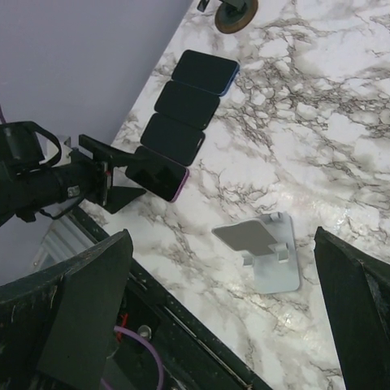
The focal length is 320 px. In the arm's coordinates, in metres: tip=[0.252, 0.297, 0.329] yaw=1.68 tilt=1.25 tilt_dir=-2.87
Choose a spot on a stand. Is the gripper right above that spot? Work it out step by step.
Stand: pixel (266, 248)
Where the gripper would land: (343, 283)
Offset right in the picture ~ -0.082 m
Offset up in the picture ~ 0.044 m
Picture right, in the arm's axes = (cos(yaw), sin(yaw)) = (cos(1.68), sin(1.68)) = (-0.109, 0.994)
Picture up, in the arm's axes = (-sin(yaw), cos(yaw)) = (-0.994, -0.109)
Move = offset right * picture right + offset up * picture up = -0.082 * (-0.109, 0.994) + 0.044 * (-0.994, -0.109) = (-0.035, -0.086) m
New position = tip + move = (0.252, 0.297) + (-0.035, -0.086) = (0.217, 0.211) m
Length of the move = sqrt((-0.035)**2 + (-0.086)**2) = 0.093 m
Lined up (within 0.02 m)? 0.093 >= 0.02, so no
